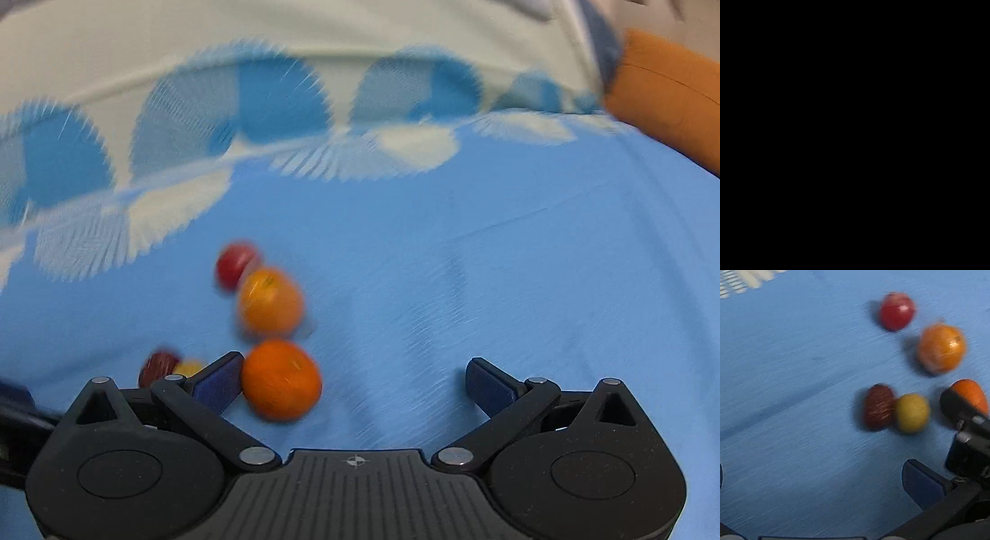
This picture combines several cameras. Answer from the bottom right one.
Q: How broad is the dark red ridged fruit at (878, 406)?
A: 0.022 meters
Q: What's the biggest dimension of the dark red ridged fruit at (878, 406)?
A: 0.033 meters
